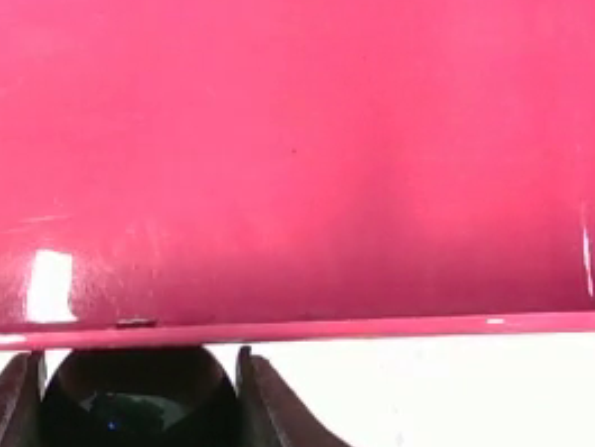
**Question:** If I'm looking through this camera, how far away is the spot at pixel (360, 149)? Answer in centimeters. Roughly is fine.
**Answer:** approx. 14 cm

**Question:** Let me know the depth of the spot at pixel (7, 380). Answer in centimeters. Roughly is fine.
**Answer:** approx. 12 cm

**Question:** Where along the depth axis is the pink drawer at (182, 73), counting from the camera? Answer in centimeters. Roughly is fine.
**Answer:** approx. 14 cm

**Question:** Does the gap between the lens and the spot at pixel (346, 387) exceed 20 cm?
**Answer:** yes

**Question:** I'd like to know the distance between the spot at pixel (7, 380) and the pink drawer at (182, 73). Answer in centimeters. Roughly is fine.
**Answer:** approx. 5 cm

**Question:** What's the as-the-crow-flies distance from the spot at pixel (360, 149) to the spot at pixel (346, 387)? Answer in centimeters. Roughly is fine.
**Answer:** approx. 16 cm

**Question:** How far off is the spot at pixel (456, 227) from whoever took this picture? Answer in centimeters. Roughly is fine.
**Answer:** approx. 14 cm

